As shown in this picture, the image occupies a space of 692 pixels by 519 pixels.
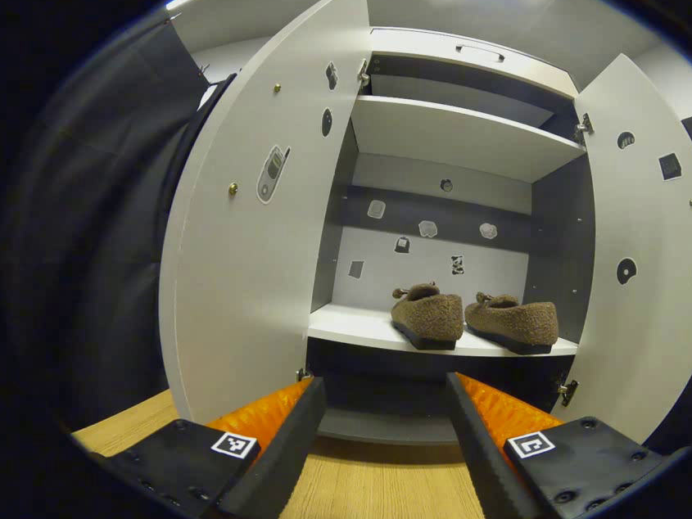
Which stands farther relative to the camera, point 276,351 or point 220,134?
point 276,351

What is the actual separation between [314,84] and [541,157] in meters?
0.506

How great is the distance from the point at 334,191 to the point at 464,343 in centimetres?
38.6

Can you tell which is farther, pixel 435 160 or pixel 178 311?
pixel 435 160

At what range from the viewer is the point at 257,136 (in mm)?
168

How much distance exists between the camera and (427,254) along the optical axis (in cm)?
62.4

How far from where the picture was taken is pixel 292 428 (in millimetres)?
90

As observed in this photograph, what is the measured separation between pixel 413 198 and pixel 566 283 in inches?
17.08

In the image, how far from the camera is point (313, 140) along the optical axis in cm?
27.6

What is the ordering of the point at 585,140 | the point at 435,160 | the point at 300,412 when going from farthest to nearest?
the point at 435,160, the point at 585,140, the point at 300,412

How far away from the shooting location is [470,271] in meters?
0.610

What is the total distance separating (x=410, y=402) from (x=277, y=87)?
0.666 m

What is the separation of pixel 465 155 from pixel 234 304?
58.9 centimetres

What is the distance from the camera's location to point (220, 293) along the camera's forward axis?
0.166 metres

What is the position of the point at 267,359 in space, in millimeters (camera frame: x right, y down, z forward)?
(-86, 118, 250)

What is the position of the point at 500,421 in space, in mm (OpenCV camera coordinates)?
(64, 81, 79)

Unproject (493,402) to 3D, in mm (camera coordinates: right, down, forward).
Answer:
(70, 81, 96)

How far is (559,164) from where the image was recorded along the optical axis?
1.352 feet

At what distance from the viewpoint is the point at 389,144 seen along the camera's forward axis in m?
0.560

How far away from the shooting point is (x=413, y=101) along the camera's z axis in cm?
38.2

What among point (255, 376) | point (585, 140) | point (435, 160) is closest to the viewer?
point (255, 376)

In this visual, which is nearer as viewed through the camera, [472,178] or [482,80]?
[482,80]

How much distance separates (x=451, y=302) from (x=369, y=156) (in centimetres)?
49.6
